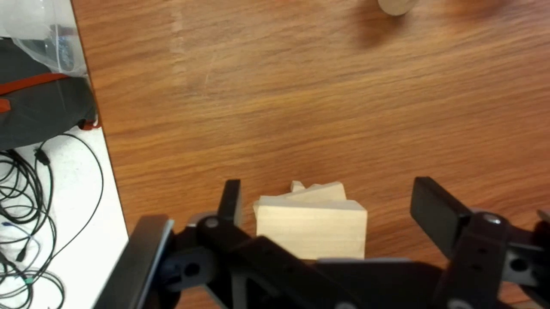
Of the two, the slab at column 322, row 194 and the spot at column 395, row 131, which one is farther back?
The spot at column 395, row 131.
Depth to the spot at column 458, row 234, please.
12.4 centimeters.
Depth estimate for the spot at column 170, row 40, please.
24.7 centimeters.
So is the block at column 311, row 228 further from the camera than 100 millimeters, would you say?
Yes.
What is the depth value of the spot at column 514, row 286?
26.4 centimeters.
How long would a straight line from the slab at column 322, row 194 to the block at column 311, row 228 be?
3.1 centimeters.
